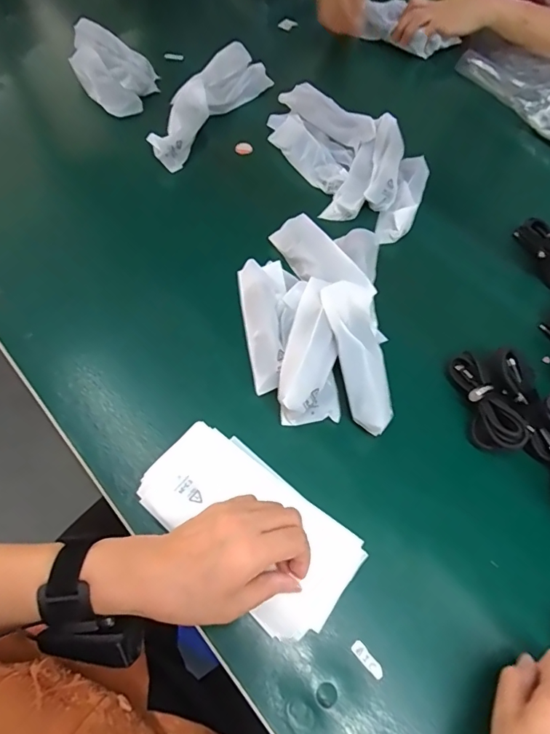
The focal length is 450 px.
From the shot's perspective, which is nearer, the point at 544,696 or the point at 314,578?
the point at 544,696

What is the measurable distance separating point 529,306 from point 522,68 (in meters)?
0.492

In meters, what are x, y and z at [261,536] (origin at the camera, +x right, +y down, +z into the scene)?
(-0.009, 0.118, 0.317)

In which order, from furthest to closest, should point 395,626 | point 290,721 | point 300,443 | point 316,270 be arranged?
1. point 316,270
2. point 300,443
3. point 395,626
4. point 290,721

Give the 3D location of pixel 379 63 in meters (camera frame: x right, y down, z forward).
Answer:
(0.186, -0.541, 0.812)

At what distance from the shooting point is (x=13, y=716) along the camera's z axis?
230mm

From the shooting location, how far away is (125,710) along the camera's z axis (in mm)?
268

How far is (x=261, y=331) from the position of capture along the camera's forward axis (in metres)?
0.482

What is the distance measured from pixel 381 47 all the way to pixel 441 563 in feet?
2.745

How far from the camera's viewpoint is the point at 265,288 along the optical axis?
1.612 ft

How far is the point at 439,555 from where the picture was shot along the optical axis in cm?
39.8

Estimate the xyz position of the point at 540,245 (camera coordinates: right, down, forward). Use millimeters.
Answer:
(330, -151, 567)

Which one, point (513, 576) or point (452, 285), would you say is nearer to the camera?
point (513, 576)

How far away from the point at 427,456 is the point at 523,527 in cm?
9.9

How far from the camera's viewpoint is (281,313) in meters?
0.483

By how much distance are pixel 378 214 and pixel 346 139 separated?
0.120 metres

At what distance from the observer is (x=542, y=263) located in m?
0.561

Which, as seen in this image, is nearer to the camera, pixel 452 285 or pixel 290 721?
pixel 290 721

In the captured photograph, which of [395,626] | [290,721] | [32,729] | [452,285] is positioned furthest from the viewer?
[452,285]

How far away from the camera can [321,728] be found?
33.3cm

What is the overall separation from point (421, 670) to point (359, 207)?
0.488 meters

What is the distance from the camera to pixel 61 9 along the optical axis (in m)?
0.914

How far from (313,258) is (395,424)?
0.201 m
